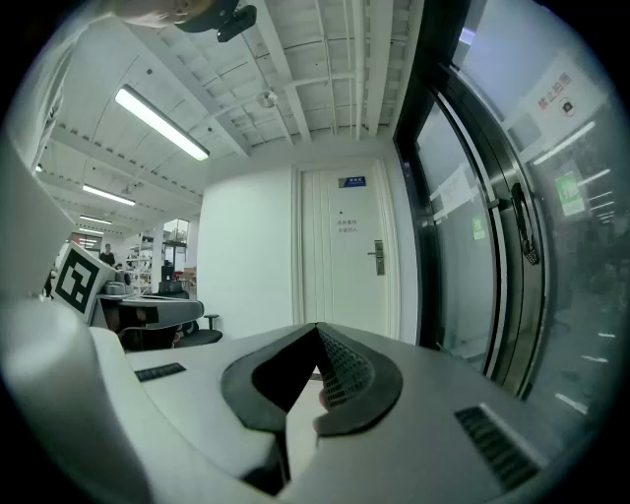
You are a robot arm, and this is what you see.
<question>Depth of the spot at column 343, row 276 from the viewer in m?</question>
<answer>1.43m.</answer>
<question>At what distance from the camera does the spot at column 395, row 333 appear in m?</question>
<answer>Approximately 1.23m.</answer>
<question>Length of the straight line joining the spot at column 343, row 276 and the spot at column 410, row 228 in m?</question>
<answer>Around 0.82m.</answer>
